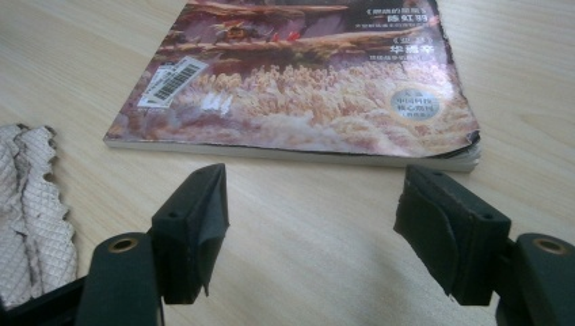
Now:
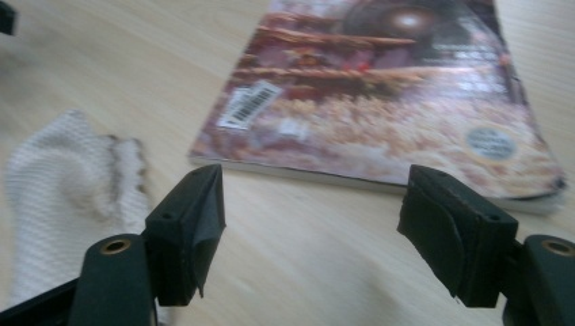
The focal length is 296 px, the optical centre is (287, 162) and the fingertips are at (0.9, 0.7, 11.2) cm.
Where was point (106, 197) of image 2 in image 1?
[8, 189]
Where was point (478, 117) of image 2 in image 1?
[404, 79]
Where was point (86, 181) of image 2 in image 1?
out of view
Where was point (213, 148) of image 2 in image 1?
[131, 130]
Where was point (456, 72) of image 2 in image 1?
[386, 36]
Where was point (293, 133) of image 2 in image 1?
[215, 108]
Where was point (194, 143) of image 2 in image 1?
[111, 126]
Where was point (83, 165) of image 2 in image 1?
out of view
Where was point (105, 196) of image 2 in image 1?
[6, 188]
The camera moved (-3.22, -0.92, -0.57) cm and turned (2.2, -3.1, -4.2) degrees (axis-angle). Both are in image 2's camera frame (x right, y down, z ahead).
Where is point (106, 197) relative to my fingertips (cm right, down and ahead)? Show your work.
In image 1: (8, 189)
Lens distortion: small
With the camera's turn undone = (8, 189) rotated by (-2.2, 3.1, 4.2) degrees = (35, 180)
Shift in x = 35 - 106 = -71 px
Pixels from centre = 35 - 287 = -252 px
Depth = (focal length * move right - pixels from centre * move ahead) / shift = (296 * (-3.22) - (-252) * (-0.57)) / (-71) = (-953.12 - 143.64) / (-71) = -1096.76 / (-71) = 15.4 cm
Right of the camera = (x - centre x) * depth / focal length = (106 - 287) * 15.4 / 296 = -9.4 cm
Down from the camera = (y - centre y) * depth / focal length = (197 - 162) * 15.4 / 296 = 1.8 cm
From the fingertips = (right, down, depth) - fingertips = (-9.4, 1.8, 15.4) - (0.9, 0.7, 11.2) = (-10.3, 1.1, 4.2) cm
Would the fingertips close on that exact spot? no
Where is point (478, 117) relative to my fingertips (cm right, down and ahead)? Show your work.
In image 1: (404, 79)
Lens distortion: small
With the camera's turn undone = (404, 79) rotated by (-2.2, 3.1, 4.2) degrees = (427, 99)
Shift in x = 427 - 478 = -51 px
Pixels from centre = 427 - 287 = 140 px
Depth = (focal length * move right - pixels from centre * move ahead) / shift = (296 * (-3.22) - 140 * (-0.57)) / (-51) = (-953.12 - (-79.8)) / (-51) = -873.32 / (-51) = 17.1 cm
Right of the camera ~ 11.2 cm
Down from the camera ~ -2.6 cm
From the fingertips = (right, down, depth) - fingertips = (11.2, -2.6, 17.1) - (0.9, 0.7, 11.2) = (10.3, -3.3, 5.9) cm
Would the fingertips close on that exact spot? no
